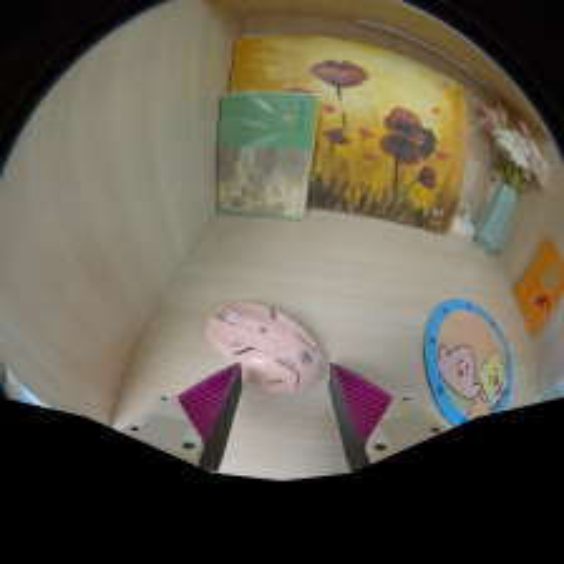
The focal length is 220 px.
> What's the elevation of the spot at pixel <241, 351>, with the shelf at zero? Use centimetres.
Approx. 3.2 centimeters
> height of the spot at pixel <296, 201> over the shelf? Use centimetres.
Approx. 3.5 centimeters
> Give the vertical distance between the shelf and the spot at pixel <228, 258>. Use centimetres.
Approx. 0.0 centimeters
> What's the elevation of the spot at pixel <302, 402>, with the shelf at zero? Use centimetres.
Approx. 0.0 centimeters
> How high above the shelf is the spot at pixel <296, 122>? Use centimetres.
Approx. 17.5 centimeters
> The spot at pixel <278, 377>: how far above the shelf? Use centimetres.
Approx. 2.4 centimeters
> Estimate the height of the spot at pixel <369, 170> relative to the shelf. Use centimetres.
Approx. 9.8 centimeters
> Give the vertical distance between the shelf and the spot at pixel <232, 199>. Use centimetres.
Approx. 3.1 centimeters
